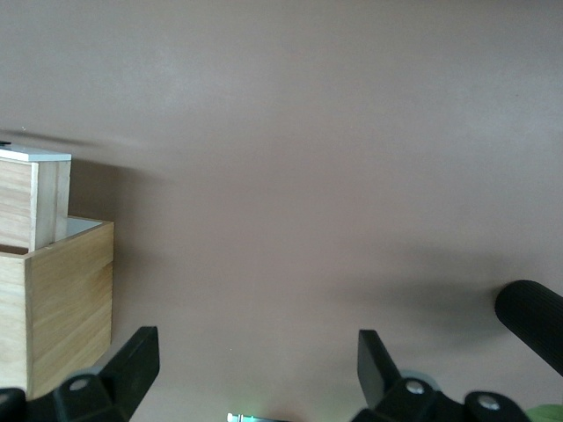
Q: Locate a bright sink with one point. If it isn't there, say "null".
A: null
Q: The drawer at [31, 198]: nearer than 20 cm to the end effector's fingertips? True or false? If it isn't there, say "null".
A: false
